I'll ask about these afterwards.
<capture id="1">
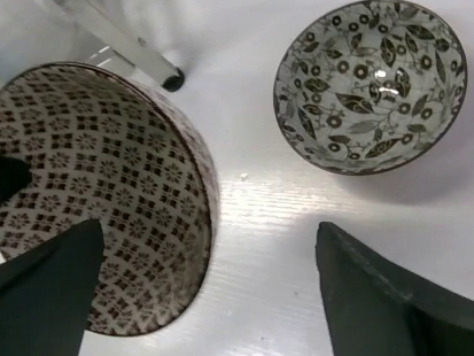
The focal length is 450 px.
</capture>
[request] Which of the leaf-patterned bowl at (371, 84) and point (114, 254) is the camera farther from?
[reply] That would be the leaf-patterned bowl at (371, 84).
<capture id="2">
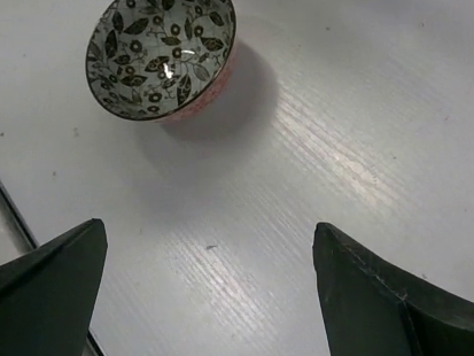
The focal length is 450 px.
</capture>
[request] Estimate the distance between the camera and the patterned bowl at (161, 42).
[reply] Depth: 14.3 inches.
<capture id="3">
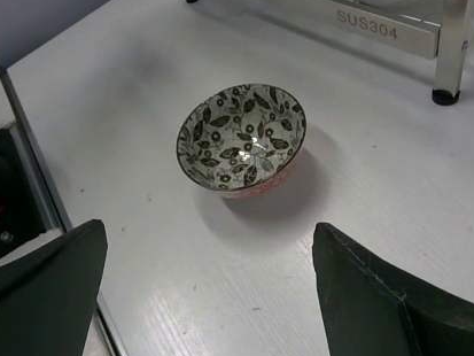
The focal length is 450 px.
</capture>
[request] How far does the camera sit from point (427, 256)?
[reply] Somewhere near 13.5 inches.
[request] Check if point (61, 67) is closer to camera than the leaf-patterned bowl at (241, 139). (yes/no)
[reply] no
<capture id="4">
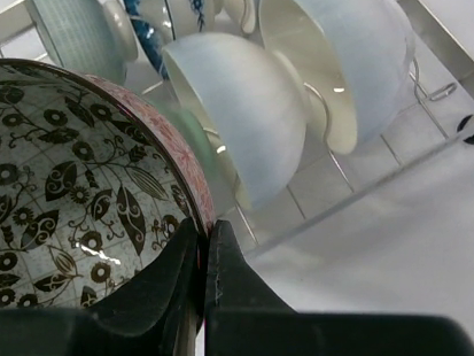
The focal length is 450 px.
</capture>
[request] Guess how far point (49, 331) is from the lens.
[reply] Its depth is about 1.3 inches.
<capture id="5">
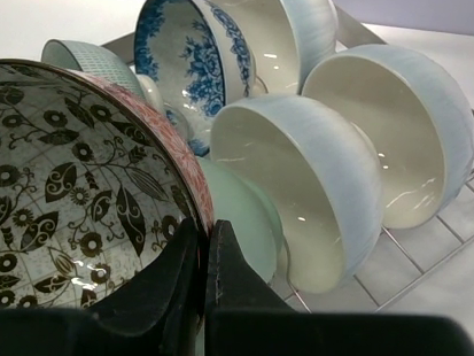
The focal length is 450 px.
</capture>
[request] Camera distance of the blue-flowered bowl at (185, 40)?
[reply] Somewhere near 14.0 inches.
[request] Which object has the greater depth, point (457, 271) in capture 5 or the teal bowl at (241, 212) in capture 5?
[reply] I think point (457, 271) in capture 5.
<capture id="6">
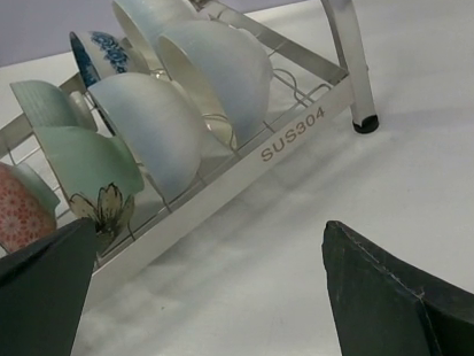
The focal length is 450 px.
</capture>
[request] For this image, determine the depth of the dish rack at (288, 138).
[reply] It's about 15.0 inches away.
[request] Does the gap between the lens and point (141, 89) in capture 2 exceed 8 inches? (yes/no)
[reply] yes
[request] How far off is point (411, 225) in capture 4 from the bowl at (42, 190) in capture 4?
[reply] Approximately 10.7 inches.
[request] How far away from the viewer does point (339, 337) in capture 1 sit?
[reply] About 4.9 inches from the camera.
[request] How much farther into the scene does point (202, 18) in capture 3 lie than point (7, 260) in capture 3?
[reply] That's about 6.1 inches.
